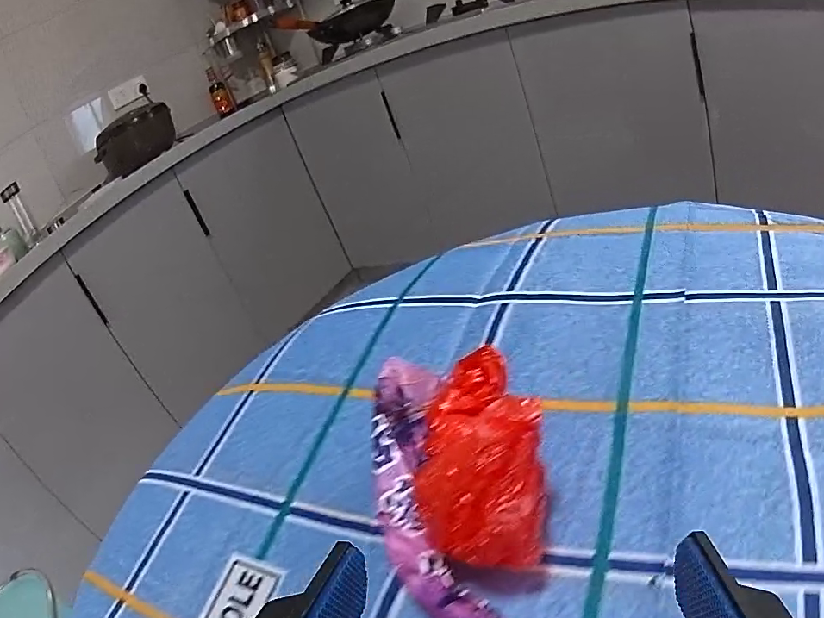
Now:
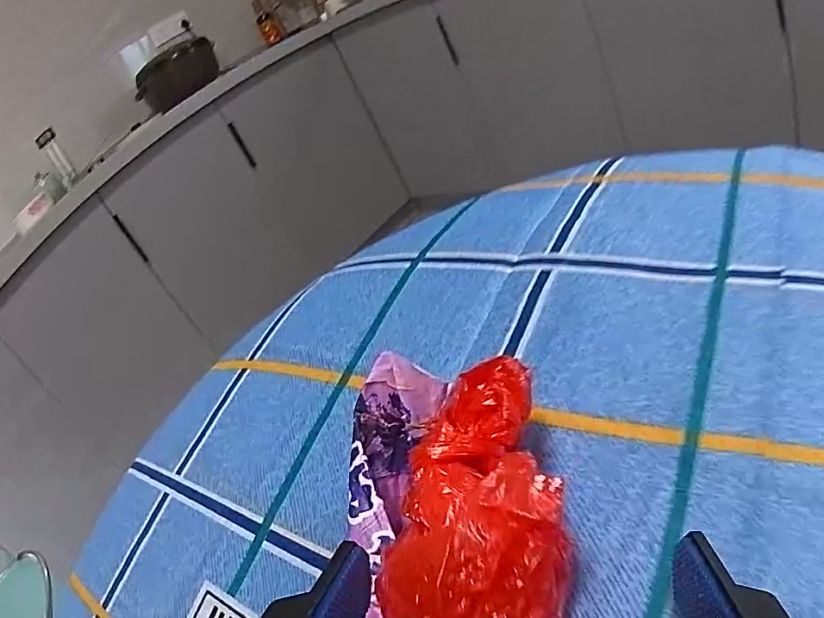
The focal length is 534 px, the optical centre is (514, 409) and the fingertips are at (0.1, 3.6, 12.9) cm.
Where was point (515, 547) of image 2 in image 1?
[515, 444]
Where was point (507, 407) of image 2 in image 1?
[493, 377]
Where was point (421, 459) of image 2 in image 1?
[433, 415]
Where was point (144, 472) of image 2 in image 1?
[160, 479]
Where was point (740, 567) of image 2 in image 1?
[667, 482]
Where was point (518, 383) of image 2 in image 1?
[500, 363]
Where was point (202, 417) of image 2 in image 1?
[215, 431]
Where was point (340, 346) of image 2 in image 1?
[339, 367]
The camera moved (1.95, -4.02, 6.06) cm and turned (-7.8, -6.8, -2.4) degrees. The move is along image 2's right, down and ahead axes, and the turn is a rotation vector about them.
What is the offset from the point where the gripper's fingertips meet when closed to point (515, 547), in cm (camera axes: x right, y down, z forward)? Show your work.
In image 1: (515, 444)
Lens distortion: small
Corrected for the turn = (515, 444) rotated by (7.8, 6.8, 2.4) degrees = (579, 372)
Disparity in y = 372 − 547 = -175 px
Pixels from centre = 372 − 409 = -37 px
Depth = (focal length × move down − pixels from centre × move ahead) / disparity = (534 × (-4.02) − (-37) × 6.06) / (-175) = (-2146.68 − (-224.22)) / (-175) = -1922.46 / (-175) = 11.0 cm
Right of the camera = (x − centre x) × depth / focal length = (515 − 514) × 11.0 / 534 = 0.0 cm
Down from the camera = (y − centre y) × depth / focal length = (547 − 409) × 11.0 / 534 = 2.8 cm
From the fingertips = (right, down, depth) − fingertips = (0.0, 2.8, 11.0) − (0.1, 3.6, 12.9) = (-0.1, -0.8, -1.9) cm
Between the fingers? maybe
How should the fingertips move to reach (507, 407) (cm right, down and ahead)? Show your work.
In image 1: (493, 377)
Lens distortion: small
Corrected for the turn = (493, 377) rotated by (7.8, 6.8, 2.4) degrees = (560, 303)
Disparity in y = 303 − 407 = -104 px
Pixels from centre = 303 − 409 = -106 px
Depth = (focal length × move down − pixels from centre × move ahead) / disparity = (534 × (-4.02) − (-106) × 6.06) / (-104) = (-2146.68 − (-642.36)) / (-104) = -1504.32 / (-104) = 14.5 cm
Right of the camera = (x − centre x) × depth / focal length = (507 − 514) × 14.5 / 534 = -0.2 cm
Down from the camera = (y − centre y) × depth / focal length = (407 − 409) × 14.5 / 534 = -0.1 cm
From the fingertips = (right, down, depth) − fingertips = (-0.2, -0.1, 14.5) − (0.1, 3.6, 12.9) = (-0.3, -3.7, 1.6) cm
Between the fingers? no
